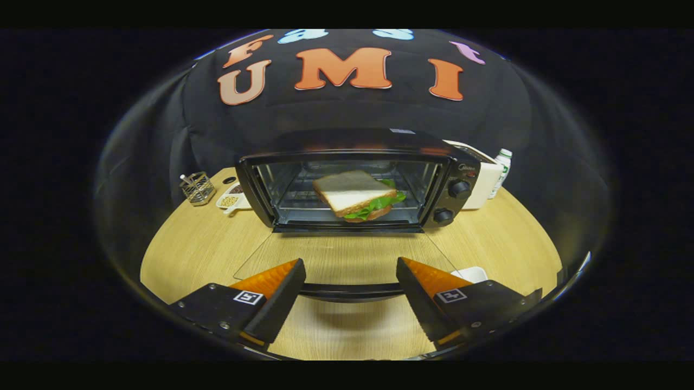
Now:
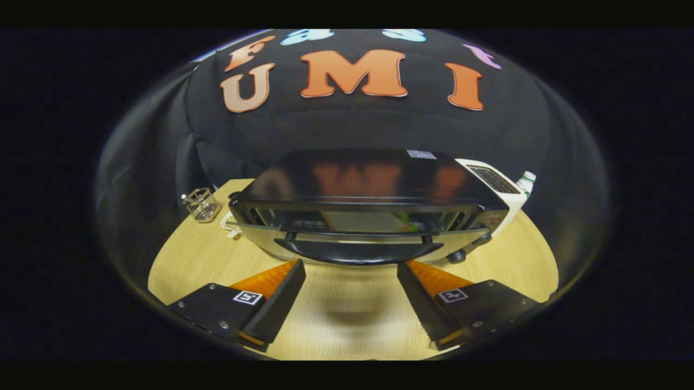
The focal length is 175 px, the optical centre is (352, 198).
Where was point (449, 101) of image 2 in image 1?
[430, 92]
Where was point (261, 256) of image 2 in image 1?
[255, 230]
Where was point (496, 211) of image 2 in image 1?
[468, 163]
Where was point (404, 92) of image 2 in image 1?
[389, 84]
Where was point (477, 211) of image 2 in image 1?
[451, 163]
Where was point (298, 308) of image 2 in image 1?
hidden
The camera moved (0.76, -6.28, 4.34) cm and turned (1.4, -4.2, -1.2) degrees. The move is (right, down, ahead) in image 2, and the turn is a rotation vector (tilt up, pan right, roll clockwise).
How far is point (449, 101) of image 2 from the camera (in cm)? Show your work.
Same point in image 1: (430, 92)
Lens distortion: too large to triangulate
Depth by eye ≈ 47.1 cm
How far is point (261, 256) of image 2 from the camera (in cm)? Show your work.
Same point in image 1: (255, 230)
Lens distortion: too large to triangulate
Depth by eye ≈ 31.2 cm
